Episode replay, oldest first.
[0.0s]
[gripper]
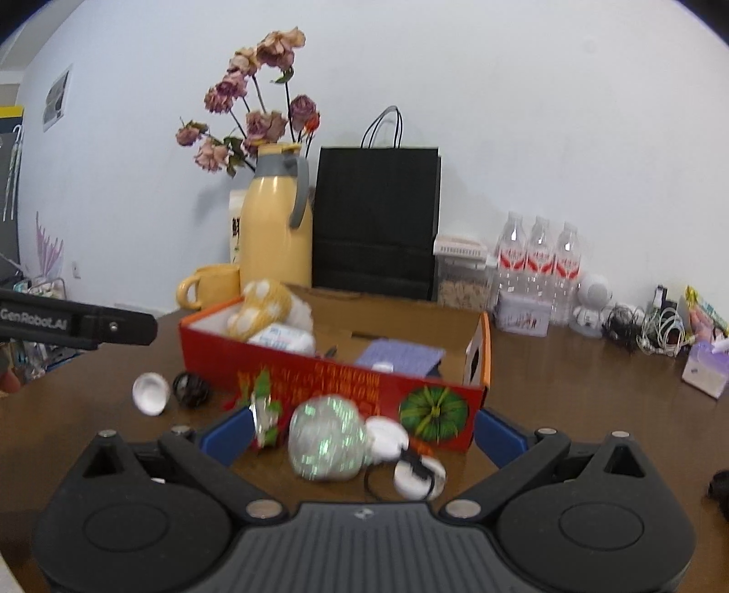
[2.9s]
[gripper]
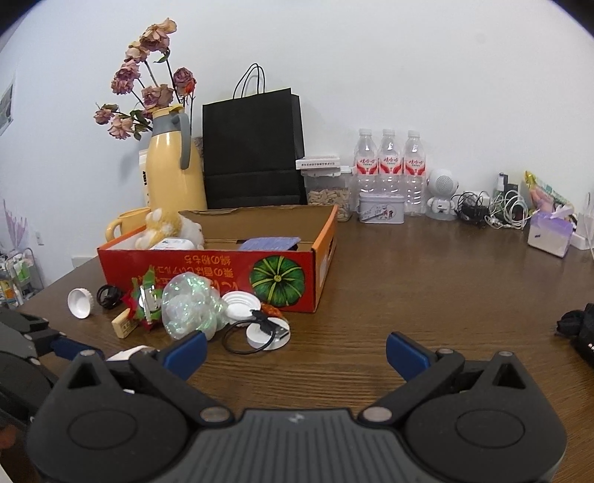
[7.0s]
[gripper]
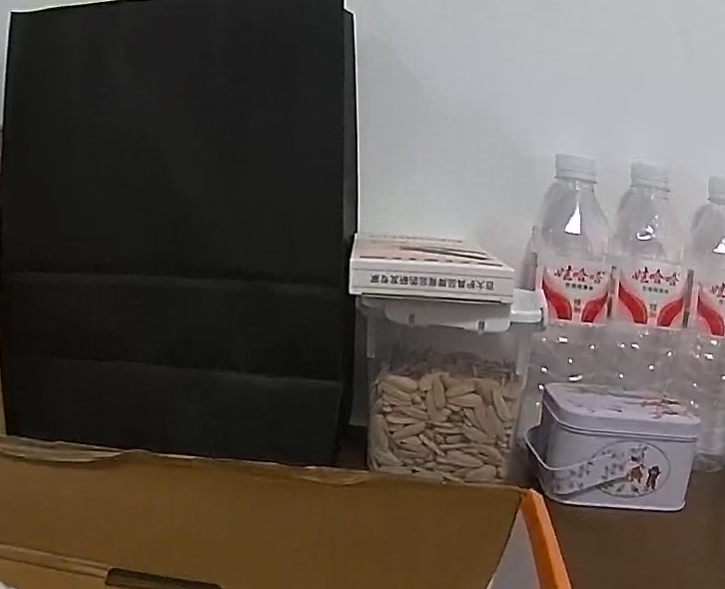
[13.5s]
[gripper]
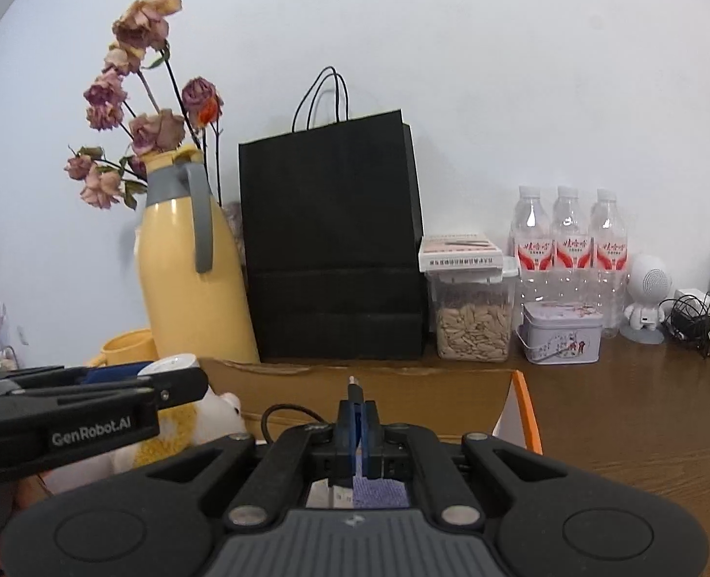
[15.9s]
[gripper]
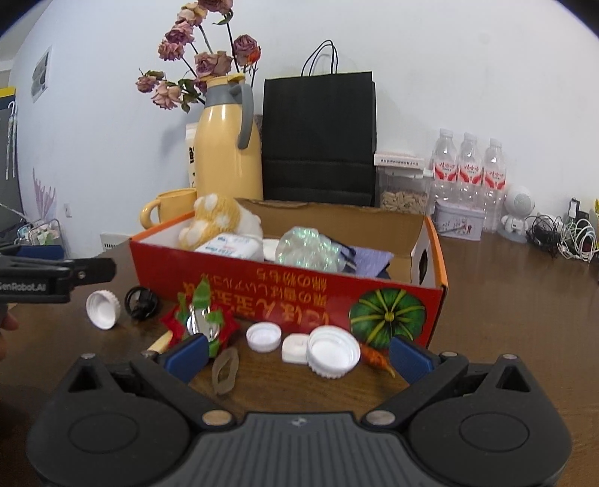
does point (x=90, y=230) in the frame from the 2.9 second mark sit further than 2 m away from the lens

No

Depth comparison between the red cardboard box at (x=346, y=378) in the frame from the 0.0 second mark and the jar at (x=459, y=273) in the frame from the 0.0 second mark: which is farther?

The jar

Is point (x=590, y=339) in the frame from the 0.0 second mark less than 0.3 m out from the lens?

No

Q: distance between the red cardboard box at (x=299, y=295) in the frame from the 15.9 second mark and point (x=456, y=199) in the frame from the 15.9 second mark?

0.511 m

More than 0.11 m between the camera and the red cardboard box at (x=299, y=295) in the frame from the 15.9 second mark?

Yes

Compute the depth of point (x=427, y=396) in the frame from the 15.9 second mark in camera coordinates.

0.063 m

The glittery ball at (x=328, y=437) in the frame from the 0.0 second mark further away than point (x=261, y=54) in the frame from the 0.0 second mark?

No

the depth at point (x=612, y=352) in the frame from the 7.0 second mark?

0.534 m

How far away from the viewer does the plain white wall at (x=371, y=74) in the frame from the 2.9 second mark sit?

0.584 m

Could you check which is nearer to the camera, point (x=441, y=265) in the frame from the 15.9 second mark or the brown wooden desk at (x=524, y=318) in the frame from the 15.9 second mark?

Point (x=441, y=265) in the frame from the 15.9 second mark

